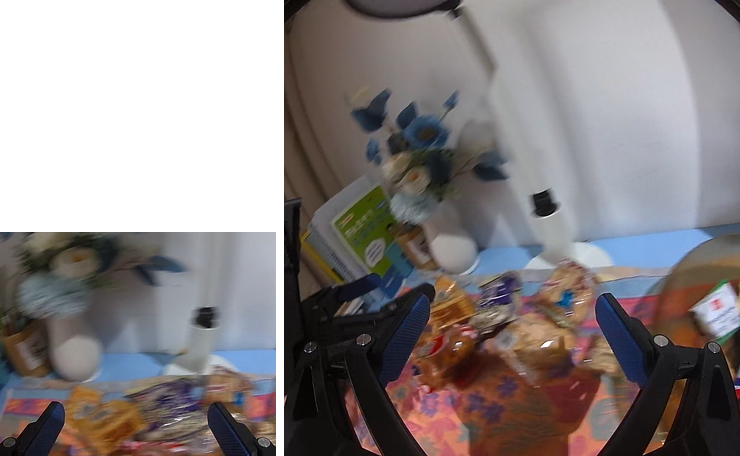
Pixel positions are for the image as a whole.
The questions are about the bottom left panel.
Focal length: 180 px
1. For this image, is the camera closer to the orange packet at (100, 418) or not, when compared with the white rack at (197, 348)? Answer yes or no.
Yes.
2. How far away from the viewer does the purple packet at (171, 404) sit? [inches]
It's about 8.8 in away.
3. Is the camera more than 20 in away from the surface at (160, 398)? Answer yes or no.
No.
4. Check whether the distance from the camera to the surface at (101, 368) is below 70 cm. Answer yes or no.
Yes.
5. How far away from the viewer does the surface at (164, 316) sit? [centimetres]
Approximately 35.3 cm.
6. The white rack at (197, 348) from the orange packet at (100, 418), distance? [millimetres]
Best guess: 192 mm.
